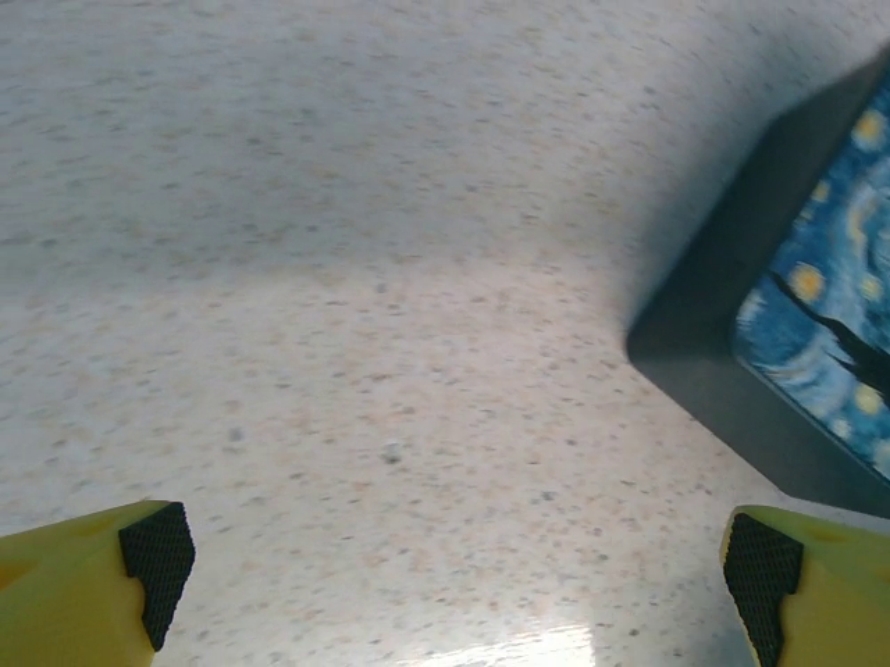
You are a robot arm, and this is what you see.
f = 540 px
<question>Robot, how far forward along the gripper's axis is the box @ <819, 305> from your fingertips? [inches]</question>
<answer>Something like 4.3 inches.</answer>
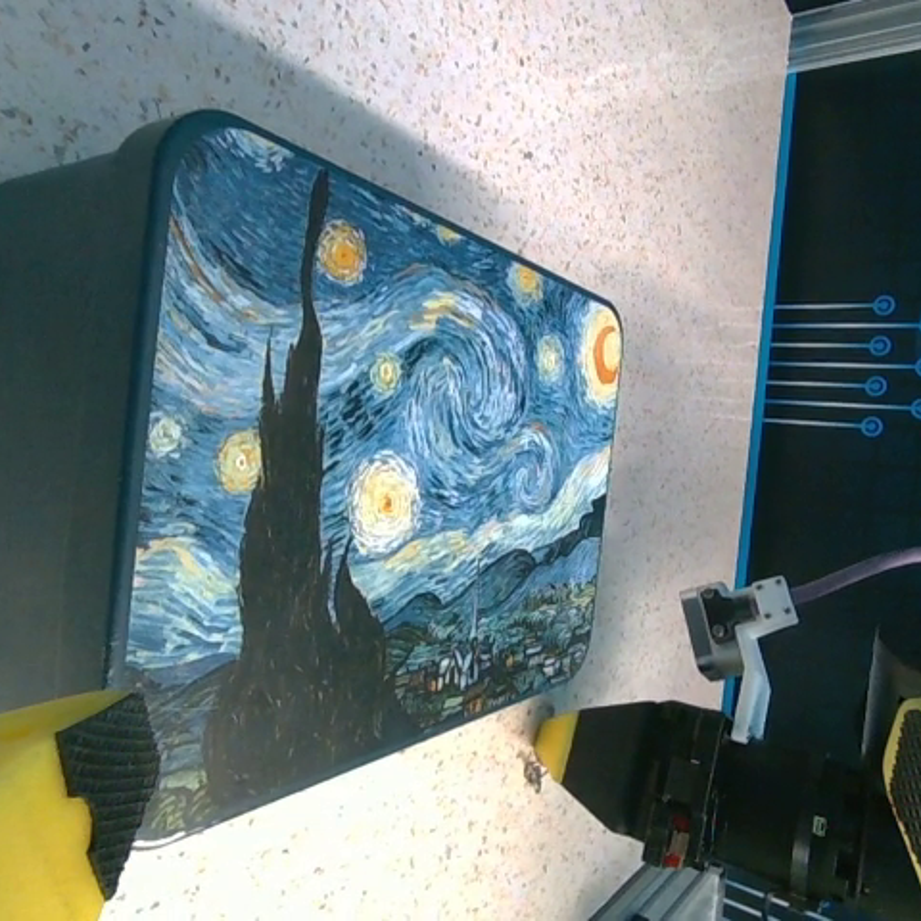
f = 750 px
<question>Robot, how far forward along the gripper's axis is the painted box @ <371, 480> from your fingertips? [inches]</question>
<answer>Something like 3.0 inches.</answer>
